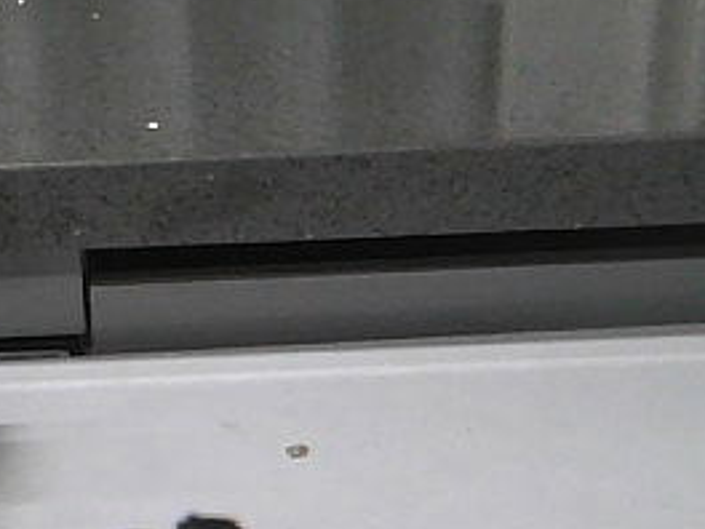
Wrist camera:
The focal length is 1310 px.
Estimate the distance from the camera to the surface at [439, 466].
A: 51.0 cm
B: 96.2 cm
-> A
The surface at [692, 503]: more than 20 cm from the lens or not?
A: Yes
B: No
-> A
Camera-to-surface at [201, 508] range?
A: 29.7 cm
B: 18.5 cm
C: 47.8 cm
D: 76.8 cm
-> C
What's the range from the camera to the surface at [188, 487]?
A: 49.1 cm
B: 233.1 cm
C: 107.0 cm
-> A
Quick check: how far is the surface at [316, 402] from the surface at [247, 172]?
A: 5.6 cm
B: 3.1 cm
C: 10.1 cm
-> C
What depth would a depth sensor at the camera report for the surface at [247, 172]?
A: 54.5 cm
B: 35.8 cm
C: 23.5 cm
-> A
